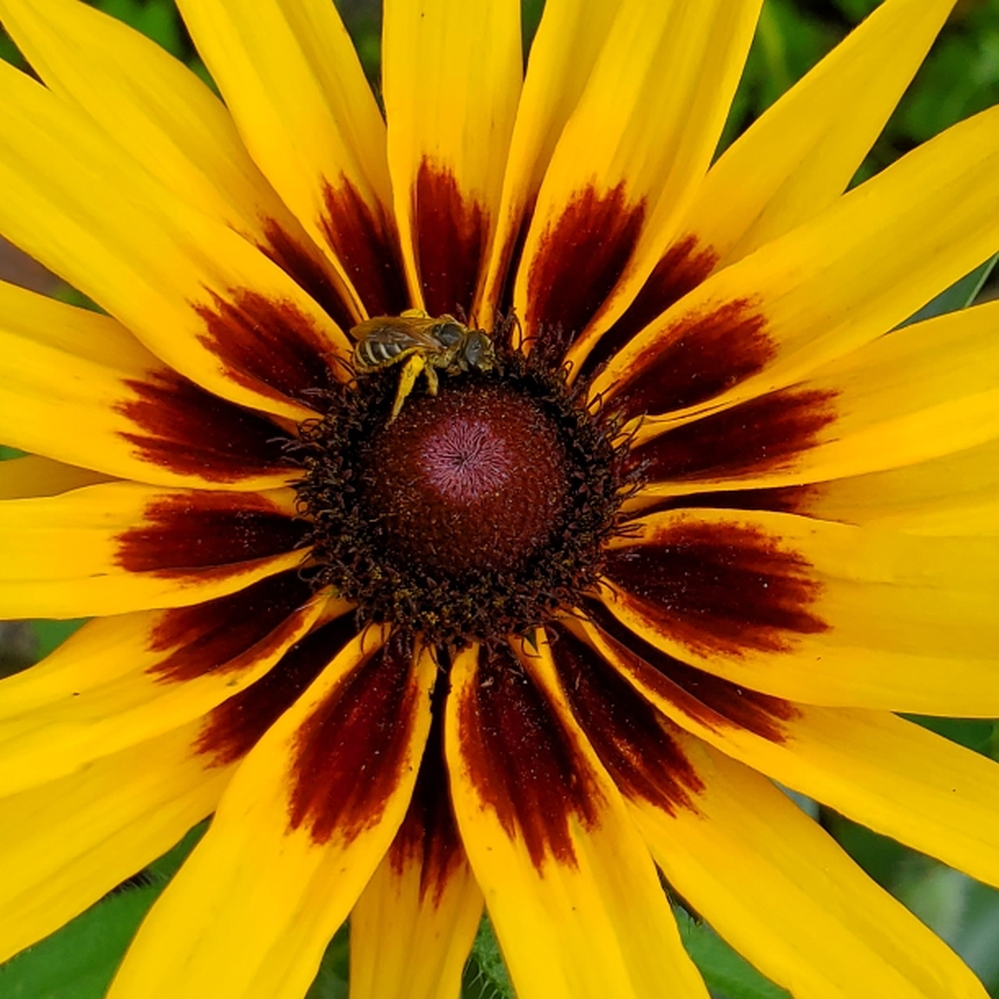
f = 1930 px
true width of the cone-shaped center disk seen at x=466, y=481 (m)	0.013
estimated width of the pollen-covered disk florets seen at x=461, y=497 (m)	0.021
